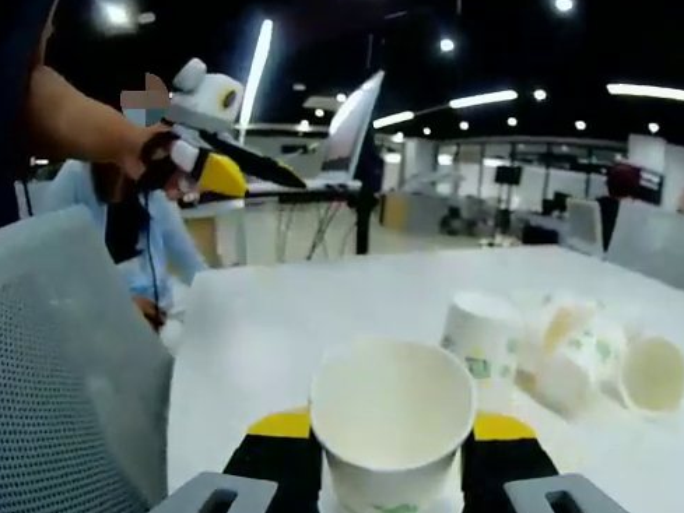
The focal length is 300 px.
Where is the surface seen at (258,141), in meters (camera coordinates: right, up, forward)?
(-1.941, 2.570, 6.153)

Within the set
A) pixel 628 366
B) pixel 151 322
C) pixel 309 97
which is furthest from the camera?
pixel 309 97

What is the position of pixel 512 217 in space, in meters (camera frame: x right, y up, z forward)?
(3.139, 0.793, 4.853)

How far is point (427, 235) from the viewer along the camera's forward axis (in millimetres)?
5297

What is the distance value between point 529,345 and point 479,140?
19.503 feet

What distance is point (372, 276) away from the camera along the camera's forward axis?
50.0 centimetres

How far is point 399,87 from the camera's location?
14.621 ft

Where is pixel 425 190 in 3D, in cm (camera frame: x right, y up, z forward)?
(159.5, 129.9, 551.1)

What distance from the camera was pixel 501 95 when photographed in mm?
3477

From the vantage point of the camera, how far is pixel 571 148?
163.68 inches

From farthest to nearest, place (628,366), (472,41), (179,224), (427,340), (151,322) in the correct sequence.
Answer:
(472,41) → (179,224) → (151,322) → (427,340) → (628,366)

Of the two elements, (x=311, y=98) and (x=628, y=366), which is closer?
(x=628, y=366)

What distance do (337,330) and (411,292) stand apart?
15.9 cm

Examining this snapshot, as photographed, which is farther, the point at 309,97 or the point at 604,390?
the point at 309,97

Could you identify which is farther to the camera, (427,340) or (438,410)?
(427,340)

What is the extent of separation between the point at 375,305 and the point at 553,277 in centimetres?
44.8

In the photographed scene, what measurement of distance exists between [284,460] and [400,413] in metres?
0.039

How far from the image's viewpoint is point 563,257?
74.3 cm

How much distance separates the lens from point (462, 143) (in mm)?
5247

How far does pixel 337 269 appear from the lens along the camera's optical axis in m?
0.537

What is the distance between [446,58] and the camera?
319.7cm

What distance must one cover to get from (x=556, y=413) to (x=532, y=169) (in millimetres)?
6101

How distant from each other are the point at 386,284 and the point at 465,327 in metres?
0.292
